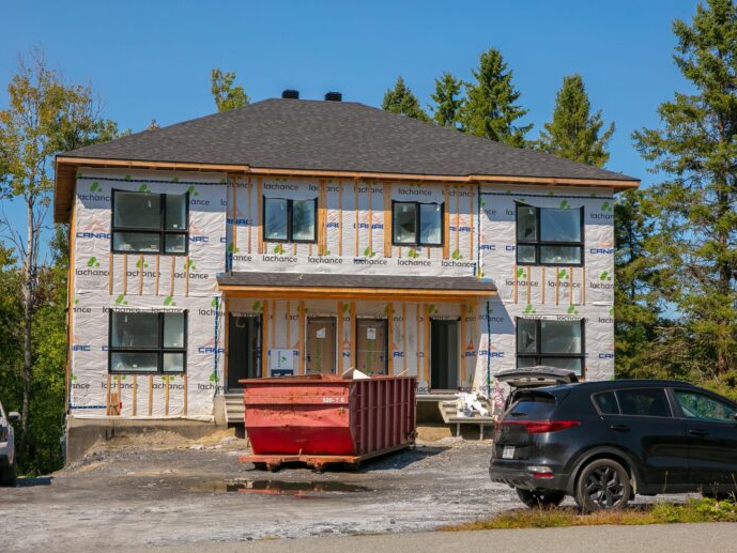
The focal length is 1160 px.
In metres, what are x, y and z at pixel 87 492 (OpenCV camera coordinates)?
(-4.44, 3.41, 18.17)

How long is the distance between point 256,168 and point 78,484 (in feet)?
36.9

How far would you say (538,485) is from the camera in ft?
45.3

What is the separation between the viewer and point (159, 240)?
2837 cm

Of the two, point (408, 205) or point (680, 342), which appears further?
point (680, 342)

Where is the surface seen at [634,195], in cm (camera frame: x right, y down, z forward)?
(1109, -338, 4828)

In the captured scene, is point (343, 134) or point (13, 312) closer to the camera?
point (343, 134)

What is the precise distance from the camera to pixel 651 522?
497 inches

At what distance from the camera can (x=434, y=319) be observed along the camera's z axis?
1195 inches

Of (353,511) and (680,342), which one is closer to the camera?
(353,511)

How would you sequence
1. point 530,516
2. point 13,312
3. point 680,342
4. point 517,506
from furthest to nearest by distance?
point 13,312 > point 680,342 > point 517,506 > point 530,516

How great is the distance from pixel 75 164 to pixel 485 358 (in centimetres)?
1128

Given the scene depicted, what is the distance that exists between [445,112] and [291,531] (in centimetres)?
4600

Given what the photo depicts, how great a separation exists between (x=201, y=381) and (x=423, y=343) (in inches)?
231

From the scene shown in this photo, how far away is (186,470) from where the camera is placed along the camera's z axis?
22.3 meters

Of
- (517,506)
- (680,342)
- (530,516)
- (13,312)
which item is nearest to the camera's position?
(530,516)

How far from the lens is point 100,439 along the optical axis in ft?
88.9

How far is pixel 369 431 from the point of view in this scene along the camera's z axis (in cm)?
2230

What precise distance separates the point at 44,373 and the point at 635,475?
4361cm

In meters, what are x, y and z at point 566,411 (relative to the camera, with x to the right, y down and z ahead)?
(2.38, 1.62, 13.96)

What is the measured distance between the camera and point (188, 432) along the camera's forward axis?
27.4 meters

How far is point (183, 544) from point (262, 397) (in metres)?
9.72

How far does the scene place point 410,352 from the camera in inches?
1180
